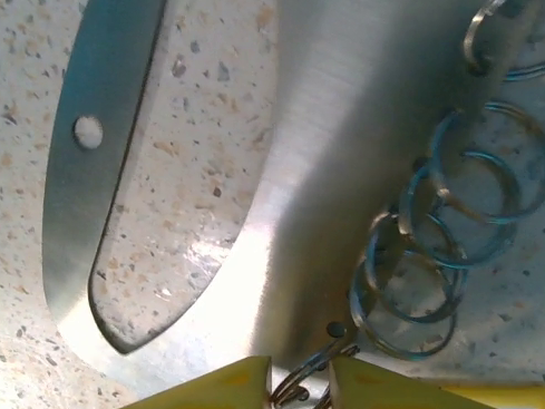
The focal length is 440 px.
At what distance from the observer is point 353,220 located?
0.304ft

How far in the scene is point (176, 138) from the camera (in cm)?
9.8

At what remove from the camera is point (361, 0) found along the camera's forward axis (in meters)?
0.081

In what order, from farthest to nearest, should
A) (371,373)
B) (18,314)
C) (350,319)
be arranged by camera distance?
(18,314) → (350,319) → (371,373)

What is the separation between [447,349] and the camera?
0.095 meters

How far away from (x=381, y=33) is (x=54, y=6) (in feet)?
0.229

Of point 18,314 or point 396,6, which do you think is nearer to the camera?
point 396,6

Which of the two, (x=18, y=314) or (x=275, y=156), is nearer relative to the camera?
(x=275, y=156)

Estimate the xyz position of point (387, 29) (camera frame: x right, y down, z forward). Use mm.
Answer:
(21, -33, 81)

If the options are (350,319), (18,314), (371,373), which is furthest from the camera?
(18,314)

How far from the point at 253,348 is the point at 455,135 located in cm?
6.8

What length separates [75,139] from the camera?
0.104 metres

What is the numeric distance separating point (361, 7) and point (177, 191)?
0.055 m

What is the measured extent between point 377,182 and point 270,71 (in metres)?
0.031

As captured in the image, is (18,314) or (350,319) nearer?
(350,319)

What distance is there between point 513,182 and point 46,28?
104mm

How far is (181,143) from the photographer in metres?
0.098

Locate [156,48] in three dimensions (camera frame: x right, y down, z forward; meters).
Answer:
(-0.024, -0.033, 0.093)

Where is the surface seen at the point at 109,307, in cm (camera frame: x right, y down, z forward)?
(-4.3, 2.7, 11.6)

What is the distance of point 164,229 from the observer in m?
0.105

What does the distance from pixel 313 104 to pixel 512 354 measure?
0.227ft

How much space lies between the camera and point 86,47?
0.097 metres

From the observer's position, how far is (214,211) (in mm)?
100
